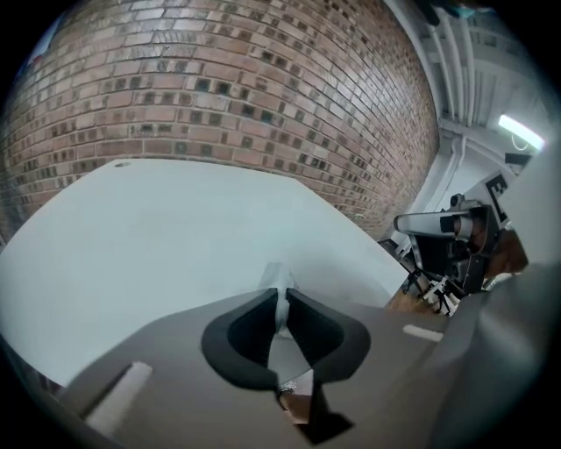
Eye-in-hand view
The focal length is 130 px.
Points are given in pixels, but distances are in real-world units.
**Question:** Report the point-to-point distance between point column 213, row 124 and point column 306, row 155.
**Answer:** 0.437 m.

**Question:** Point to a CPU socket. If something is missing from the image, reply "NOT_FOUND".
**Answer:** NOT_FOUND

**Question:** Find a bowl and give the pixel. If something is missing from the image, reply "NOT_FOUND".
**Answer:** NOT_FOUND

**Question:** Locate the table and estimate the distance from the camera (m). If something is missing from the image, reply "NOT_FOUND".
**Answer:** column 158, row 236, 0.139 m

